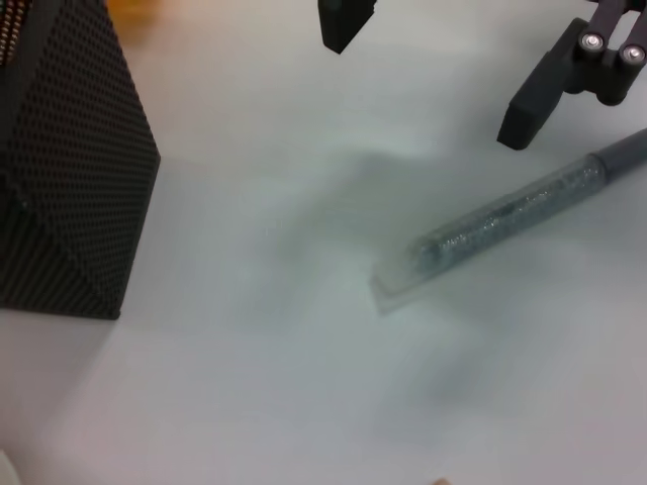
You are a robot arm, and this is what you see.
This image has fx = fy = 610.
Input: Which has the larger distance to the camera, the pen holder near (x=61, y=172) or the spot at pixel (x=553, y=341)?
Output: the spot at pixel (x=553, y=341)
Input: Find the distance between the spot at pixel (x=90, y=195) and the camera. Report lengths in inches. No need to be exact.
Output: 7 inches
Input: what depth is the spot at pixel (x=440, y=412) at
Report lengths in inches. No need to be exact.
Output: 8 inches
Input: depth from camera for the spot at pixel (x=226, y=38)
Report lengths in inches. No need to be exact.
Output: 11 inches
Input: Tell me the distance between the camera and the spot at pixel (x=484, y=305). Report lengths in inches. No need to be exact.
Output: 9 inches
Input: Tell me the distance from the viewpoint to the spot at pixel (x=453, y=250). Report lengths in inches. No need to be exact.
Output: 9 inches
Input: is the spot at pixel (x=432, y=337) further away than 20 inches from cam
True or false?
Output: false
